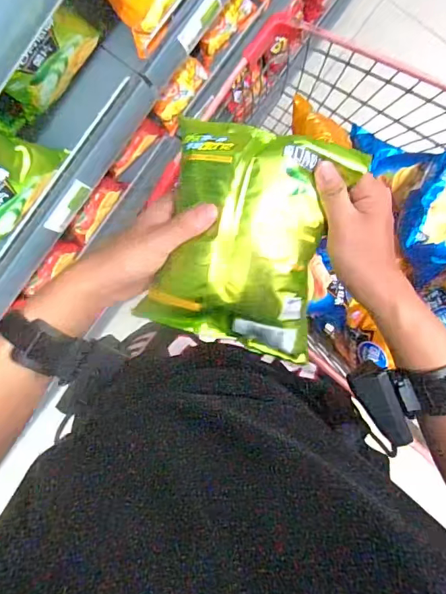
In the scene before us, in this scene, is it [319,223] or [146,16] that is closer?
[319,223]

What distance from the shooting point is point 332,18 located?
116.0 cm

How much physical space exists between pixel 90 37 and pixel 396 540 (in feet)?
2.082

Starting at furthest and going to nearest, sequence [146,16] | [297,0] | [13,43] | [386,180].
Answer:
[297,0] → [386,180] → [146,16] → [13,43]

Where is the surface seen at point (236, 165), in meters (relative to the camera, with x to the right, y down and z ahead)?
(0.011, -0.104, 0.345)

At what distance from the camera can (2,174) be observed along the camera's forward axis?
48.6 cm

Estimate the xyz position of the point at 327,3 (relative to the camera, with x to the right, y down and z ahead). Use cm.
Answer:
(25.9, -72.6, 106.2)

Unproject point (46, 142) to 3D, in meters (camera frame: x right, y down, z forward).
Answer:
(-0.242, -0.213, 0.592)

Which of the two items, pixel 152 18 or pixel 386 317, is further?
pixel 152 18

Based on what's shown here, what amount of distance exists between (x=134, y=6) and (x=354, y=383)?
48.8 centimetres

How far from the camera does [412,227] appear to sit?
68.5cm

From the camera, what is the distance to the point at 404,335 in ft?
1.203

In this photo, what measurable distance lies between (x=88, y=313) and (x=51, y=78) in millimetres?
339

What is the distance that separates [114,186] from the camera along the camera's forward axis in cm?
84.2

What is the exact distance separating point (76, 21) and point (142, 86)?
0.113 m

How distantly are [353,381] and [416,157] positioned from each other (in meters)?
0.531

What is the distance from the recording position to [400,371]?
37.9cm

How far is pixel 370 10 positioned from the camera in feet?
4.104

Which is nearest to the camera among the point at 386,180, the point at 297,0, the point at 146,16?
the point at 146,16

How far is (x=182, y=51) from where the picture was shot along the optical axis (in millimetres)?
589

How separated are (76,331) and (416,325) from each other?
0.912 feet

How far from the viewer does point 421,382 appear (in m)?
0.371

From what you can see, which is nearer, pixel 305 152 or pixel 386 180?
pixel 305 152
